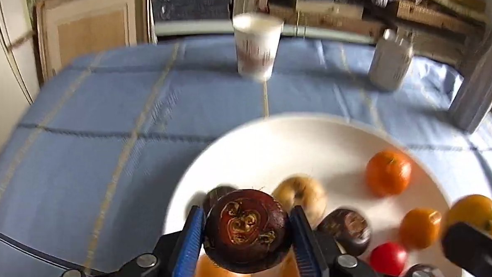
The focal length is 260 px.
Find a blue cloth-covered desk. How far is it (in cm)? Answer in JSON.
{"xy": [92, 142], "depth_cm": 27.0}
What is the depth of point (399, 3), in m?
0.875
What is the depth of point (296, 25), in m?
1.098
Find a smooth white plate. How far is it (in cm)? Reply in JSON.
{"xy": [291, 134], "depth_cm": 25.4}
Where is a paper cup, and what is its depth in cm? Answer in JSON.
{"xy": [257, 47], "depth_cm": 33.1}
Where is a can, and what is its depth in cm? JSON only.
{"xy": [391, 59], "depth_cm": 33.7}
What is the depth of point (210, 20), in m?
1.111
